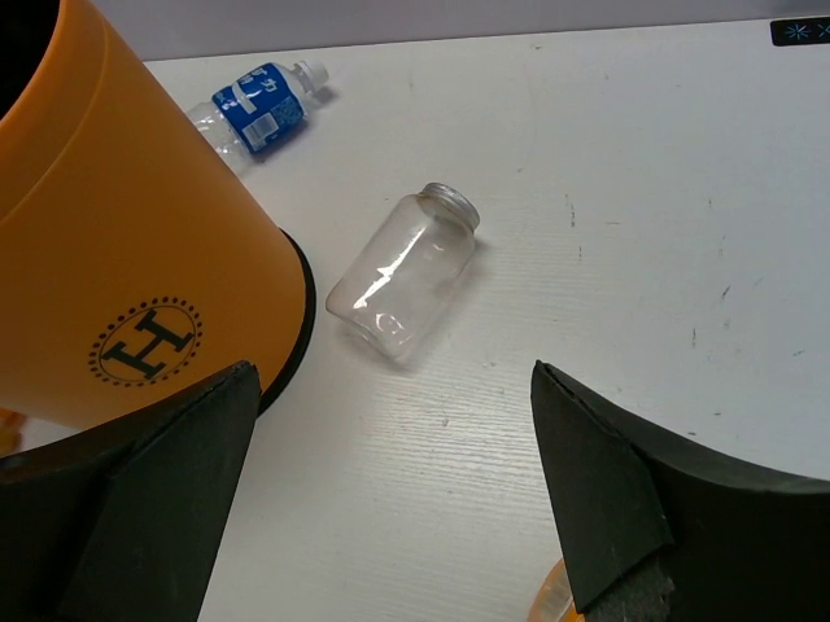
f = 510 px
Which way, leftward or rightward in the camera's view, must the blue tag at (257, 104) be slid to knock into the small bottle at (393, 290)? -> rightward
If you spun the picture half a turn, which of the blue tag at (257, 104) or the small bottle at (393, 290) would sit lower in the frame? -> the blue tag
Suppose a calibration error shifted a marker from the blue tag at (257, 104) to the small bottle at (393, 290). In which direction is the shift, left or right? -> right
